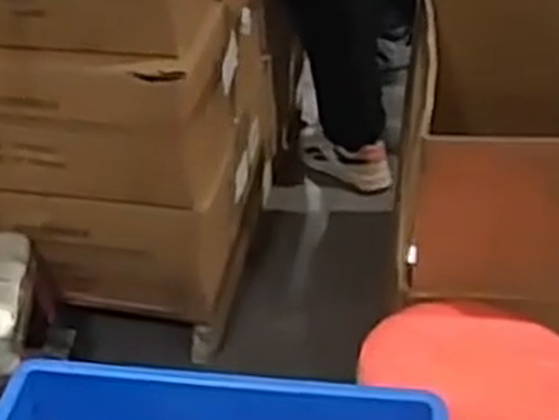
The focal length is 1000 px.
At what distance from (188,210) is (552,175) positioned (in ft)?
1.65

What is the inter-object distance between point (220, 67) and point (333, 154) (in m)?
0.61

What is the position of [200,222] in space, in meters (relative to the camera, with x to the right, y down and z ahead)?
(-0.119, 0.018, 1.492)

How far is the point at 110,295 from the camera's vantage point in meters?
1.67

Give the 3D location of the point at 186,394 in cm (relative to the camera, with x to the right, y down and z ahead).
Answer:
(-11.6, 22.3, 123.7)

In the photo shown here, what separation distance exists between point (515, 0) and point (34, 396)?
1.16 meters

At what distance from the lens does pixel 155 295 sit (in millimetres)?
1637

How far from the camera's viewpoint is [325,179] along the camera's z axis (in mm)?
2121

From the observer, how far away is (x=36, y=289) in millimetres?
1588

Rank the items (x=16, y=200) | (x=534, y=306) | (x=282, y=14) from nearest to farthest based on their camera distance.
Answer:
(x=534, y=306) → (x=16, y=200) → (x=282, y=14)

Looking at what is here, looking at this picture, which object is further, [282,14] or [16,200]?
[282,14]

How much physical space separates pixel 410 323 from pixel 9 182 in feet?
2.13

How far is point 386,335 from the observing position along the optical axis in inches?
53.68

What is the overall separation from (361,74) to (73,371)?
1036 millimetres

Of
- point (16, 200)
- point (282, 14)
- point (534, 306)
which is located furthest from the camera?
point (282, 14)

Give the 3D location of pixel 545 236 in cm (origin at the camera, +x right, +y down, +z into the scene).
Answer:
(35.2, 3.3, 138.1)

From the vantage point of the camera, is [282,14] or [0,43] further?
[282,14]

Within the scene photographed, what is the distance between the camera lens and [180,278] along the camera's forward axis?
62.33 inches

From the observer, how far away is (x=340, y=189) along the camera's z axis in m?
2.10

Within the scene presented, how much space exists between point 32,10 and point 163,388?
0.57 metres

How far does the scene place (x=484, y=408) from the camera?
125.7 cm

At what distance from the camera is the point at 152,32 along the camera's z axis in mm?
1367
